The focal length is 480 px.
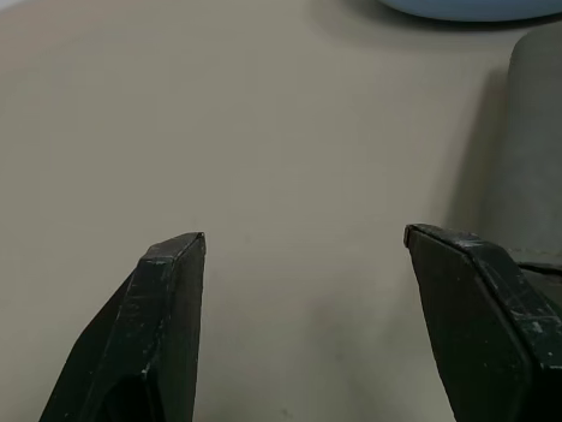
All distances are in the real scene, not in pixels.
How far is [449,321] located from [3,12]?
556mm

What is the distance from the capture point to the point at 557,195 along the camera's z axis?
13.5 centimetres

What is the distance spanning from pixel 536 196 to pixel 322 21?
0.723ft

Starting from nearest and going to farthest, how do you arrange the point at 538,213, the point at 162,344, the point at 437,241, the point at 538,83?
the point at 162,344 → the point at 437,241 → the point at 538,213 → the point at 538,83

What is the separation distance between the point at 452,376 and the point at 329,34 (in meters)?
0.254

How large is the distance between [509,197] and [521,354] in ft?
0.284

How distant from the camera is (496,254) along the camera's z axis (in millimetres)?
80

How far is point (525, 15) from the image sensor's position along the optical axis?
0.806ft

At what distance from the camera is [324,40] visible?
11.42 inches

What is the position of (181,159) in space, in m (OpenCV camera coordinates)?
(-0.047, -0.025, 0.223)

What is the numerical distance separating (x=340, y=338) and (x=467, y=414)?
5.4cm

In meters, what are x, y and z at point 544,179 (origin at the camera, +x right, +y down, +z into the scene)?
(0.077, -0.009, 0.142)

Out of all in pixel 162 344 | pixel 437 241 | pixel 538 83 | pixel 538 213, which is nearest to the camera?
pixel 162 344

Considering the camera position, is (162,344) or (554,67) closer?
(162,344)

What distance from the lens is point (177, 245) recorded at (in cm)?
8.7

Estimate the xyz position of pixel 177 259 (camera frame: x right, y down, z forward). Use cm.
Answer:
(-1.7, 0.8, 7.9)

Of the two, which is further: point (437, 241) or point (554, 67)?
point (554, 67)

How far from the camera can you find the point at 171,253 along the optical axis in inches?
3.23

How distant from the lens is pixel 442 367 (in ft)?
0.283

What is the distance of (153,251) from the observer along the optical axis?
0.275 ft

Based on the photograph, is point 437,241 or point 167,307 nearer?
point 167,307

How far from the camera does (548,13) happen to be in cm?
24.4
